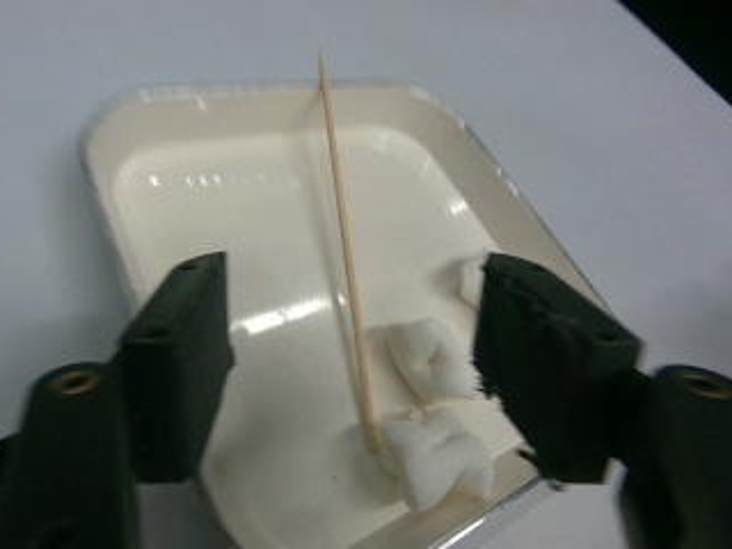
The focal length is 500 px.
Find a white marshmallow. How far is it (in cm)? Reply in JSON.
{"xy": [435, 456], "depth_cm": 12.1}
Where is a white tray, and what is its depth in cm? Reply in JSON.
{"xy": [209, 158], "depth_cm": 17.4}
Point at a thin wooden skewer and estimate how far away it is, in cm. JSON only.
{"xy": [371, 433], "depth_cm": 13.7}
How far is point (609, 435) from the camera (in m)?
0.072
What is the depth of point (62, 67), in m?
0.178
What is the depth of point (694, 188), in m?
0.286
